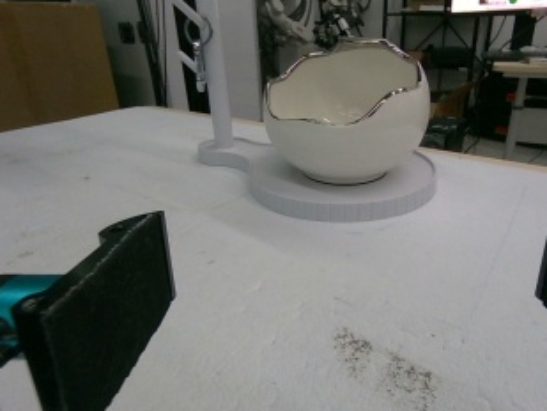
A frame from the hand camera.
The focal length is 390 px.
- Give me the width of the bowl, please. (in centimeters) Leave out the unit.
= 12.4
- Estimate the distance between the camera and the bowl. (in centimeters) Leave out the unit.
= 35.7
